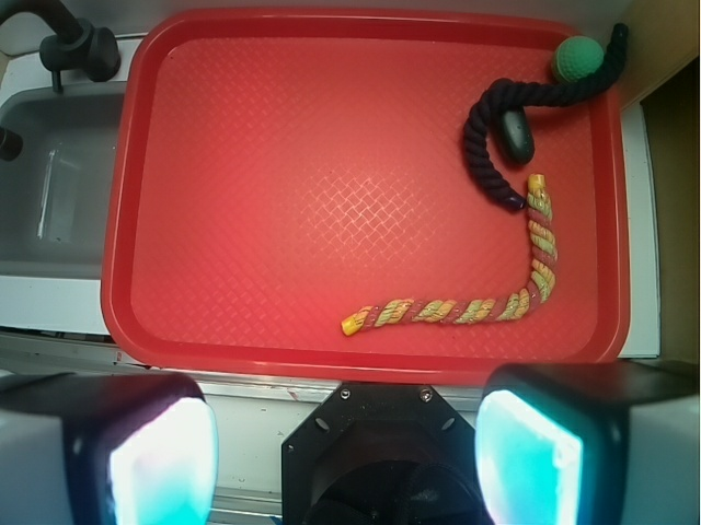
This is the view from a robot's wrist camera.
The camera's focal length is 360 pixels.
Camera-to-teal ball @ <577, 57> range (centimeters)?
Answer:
It's 28.1 cm away.
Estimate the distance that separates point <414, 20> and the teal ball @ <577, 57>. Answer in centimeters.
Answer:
roughly 14.2 cm
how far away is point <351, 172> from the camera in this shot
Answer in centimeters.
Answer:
Somewhere near 30.0 cm.
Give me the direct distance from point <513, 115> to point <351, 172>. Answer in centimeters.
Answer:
Estimated: 13.8 cm.
